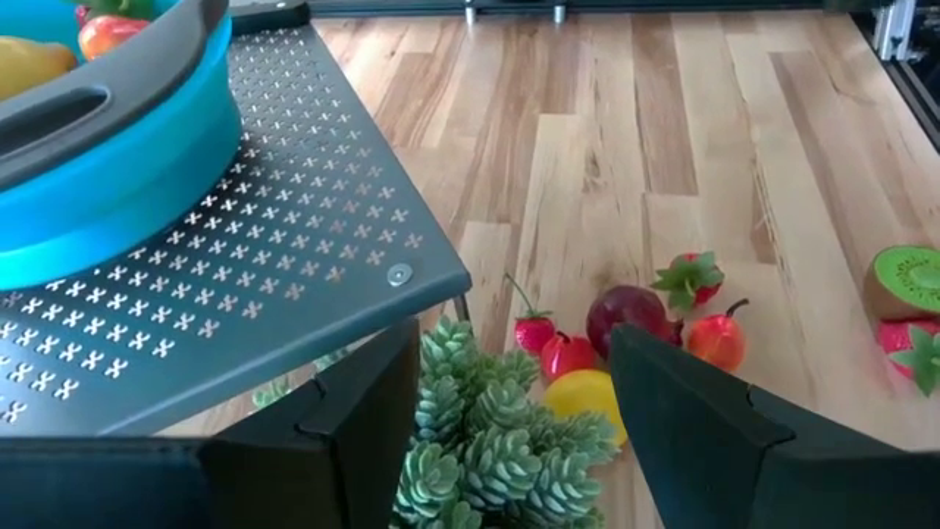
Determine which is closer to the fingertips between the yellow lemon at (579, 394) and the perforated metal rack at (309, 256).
Weighing the yellow lemon at (579, 394) against the perforated metal rack, the one closer to the hand is the perforated metal rack.

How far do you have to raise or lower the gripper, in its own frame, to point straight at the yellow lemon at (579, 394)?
In the gripper's frame, the vertical correction needed to align with the yellow lemon at (579, 394) is 9.3 cm down.

